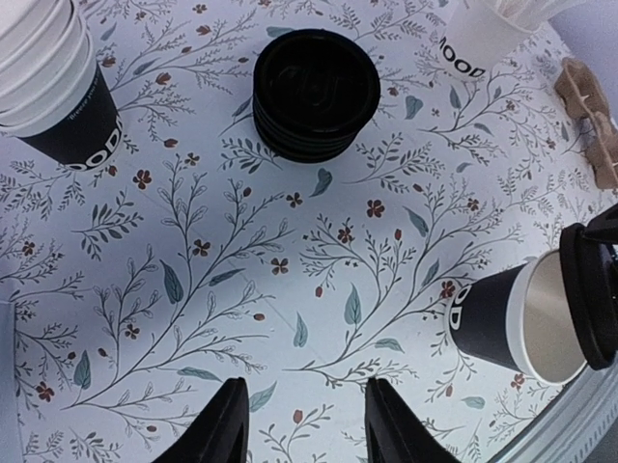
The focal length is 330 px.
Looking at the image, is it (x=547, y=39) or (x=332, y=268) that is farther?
(x=547, y=39)

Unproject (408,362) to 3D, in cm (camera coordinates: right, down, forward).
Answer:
(8.4, 11.1, 24.7)

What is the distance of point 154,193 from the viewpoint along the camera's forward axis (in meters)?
0.248

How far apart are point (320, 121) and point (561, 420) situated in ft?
1.336

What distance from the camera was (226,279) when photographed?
0.242m

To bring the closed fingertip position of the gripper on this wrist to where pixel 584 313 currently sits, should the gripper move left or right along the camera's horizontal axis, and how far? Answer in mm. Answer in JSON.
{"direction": "right", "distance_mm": 133}

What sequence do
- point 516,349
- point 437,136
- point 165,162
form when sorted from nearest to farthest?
point 516,349 < point 165,162 < point 437,136

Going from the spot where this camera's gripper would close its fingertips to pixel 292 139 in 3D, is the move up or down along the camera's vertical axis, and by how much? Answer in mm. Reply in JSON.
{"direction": "up", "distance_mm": 111}

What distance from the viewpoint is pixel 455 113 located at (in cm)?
31.4

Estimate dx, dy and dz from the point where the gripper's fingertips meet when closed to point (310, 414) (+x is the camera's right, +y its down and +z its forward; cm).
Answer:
(0.3, 9.3, 13.3)

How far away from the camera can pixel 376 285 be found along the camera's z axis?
258 millimetres

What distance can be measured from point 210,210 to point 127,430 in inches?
7.65

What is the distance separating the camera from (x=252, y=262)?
248mm

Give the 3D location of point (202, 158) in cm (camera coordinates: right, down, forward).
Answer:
(-8.7, -5.7, 26.1)

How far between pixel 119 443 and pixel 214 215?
0.208m

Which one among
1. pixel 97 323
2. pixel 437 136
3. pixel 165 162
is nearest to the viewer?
pixel 97 323

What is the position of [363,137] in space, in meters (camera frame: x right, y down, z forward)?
(0.052, -0.081, 0.288)

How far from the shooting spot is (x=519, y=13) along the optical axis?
0.701 ft

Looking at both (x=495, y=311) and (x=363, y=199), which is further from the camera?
(x=363, y=199)

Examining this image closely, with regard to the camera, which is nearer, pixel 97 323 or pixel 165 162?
pixel 97 323

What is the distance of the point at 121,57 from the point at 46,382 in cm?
31.9

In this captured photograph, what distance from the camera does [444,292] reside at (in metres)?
0.265

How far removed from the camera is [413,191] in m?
0.282

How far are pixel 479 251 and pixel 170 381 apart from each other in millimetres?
289

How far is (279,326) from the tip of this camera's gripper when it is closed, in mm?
149

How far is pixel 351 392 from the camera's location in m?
0.235

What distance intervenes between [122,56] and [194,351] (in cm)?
29.6
